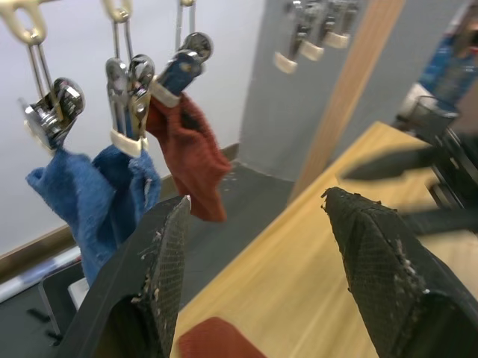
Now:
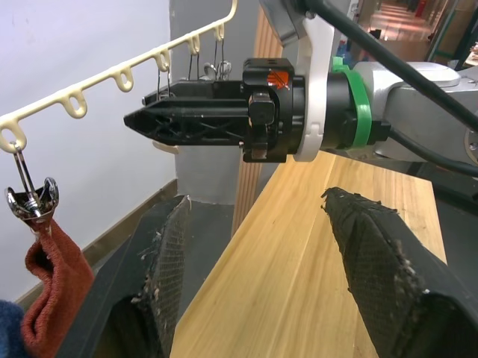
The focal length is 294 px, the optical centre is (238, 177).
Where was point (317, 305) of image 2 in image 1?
hidden
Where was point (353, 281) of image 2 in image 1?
on the gripper
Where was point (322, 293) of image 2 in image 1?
hidden
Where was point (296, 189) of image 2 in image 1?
hidden
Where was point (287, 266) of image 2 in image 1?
hidden
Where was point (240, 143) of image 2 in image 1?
moved
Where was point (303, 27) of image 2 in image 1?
out of view
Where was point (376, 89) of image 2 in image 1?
out of view
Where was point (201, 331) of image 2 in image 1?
[263, 266]
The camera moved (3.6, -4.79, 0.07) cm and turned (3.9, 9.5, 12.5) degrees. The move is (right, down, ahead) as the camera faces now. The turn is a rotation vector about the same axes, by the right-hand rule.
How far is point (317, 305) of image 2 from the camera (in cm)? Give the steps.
Same point in image 1: hidden, so can't triangulate
Depth ≈ 33.0 cm
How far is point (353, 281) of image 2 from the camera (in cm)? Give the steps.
Same point in image 1: it moves with the camera, so can't triangulate
Depth ≈ 8.3 cm
